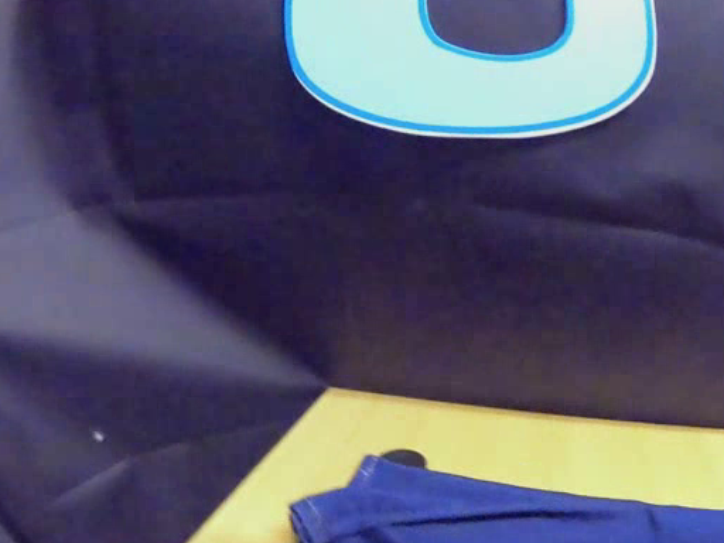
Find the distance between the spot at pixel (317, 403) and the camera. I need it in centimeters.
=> 55.4 centimeters
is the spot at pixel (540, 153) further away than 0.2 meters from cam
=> yes
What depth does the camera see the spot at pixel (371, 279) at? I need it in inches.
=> 17.6 inches
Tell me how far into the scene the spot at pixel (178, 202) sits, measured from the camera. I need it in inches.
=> 18.0 inches
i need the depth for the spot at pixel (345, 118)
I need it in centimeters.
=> 35.7 centimeters
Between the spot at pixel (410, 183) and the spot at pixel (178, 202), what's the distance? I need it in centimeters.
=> 24.9 centimeters
